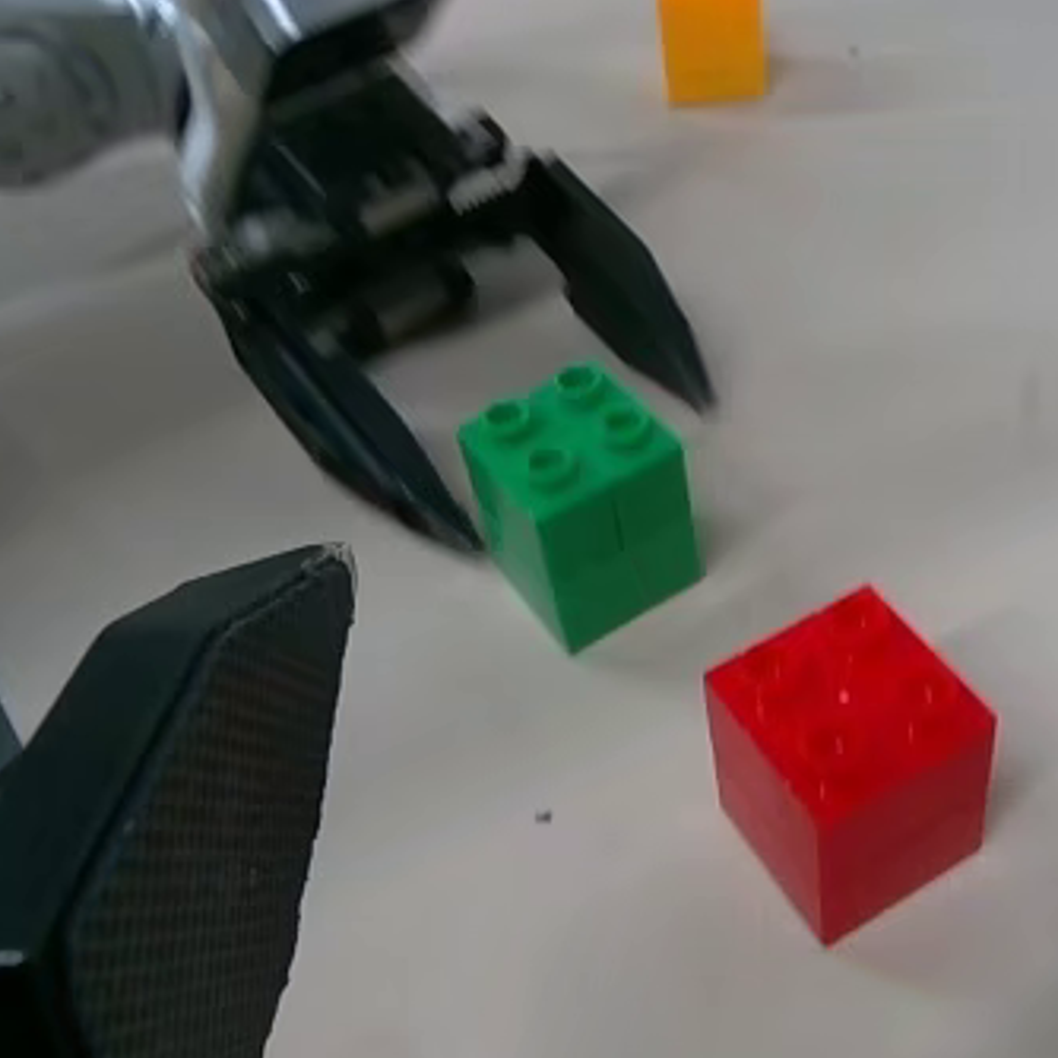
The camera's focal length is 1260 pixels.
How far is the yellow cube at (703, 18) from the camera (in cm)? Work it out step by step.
Actual size: about 2.9 cm
Endpoints: (661, 24), (762, 11)
Size in pixels = sqrt((762 - 661)^2 + (24 - 11)^2) = 102 px
Depth = focal length * actual size / size in pixels = 1260 * 2.9 / 102 = 35.8 cm
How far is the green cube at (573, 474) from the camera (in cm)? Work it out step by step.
Actual size: about 4.4 cm
Endpoints: (528, 396), (648, 605)
Size in pixels = sqrt((648 - 528)^2 + (605 - 396)^2) = 241 px
Depth = focal length * actual size / size in pixels = 1260 * 4.4 / 241 = 23.0 cm
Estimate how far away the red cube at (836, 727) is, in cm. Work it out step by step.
Actual size: about 4.2 cm
Endpoints: (776, 635), (934, 877)
Size in pixels = sqrt((934 - 776)^2 + (877 - 635)^2) = 289 px
Depth = focal length * actual size / size in pixels = 1260 * 4.2 / 289 = 18.3 cm
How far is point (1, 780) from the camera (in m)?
0.064
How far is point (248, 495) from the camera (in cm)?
26.9
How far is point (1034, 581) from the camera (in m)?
0.223
